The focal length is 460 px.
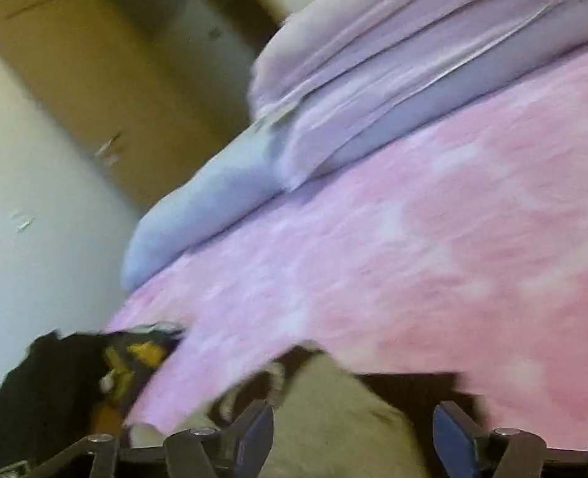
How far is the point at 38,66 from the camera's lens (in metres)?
1.823

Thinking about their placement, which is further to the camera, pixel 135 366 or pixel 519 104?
pixel 135 366

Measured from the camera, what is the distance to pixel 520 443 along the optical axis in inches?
3.04

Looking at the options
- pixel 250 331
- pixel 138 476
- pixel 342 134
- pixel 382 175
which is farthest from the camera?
pixel 342 134

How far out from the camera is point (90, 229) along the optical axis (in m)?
1.830

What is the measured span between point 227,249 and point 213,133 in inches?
70.56

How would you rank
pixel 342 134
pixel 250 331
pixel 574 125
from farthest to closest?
pixel 342 134
pixel 250 331
pixel 574 125

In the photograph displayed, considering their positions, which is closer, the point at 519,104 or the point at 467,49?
the point at 519,104

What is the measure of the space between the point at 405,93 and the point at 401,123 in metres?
0.051

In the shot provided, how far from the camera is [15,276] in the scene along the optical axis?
1.565m

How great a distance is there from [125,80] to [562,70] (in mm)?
2157

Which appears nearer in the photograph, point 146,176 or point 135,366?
point 135,366

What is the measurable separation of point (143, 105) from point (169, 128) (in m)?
0.183

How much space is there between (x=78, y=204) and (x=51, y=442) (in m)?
1.560

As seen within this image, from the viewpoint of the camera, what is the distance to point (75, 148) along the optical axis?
1.881 m

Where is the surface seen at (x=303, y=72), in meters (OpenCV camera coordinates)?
(0.011, -0.278, 0.727)

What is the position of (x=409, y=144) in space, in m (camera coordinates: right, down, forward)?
(0.139, -0.120, 0.545)

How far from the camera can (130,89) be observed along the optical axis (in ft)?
6.990

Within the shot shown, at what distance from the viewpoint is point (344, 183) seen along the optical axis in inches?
23.30

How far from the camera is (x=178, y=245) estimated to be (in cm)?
105.1

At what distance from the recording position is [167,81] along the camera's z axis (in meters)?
2.293

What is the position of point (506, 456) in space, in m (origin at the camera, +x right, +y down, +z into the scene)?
(0.040, 0.041, 0.073)

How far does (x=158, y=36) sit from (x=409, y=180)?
275.8 cm
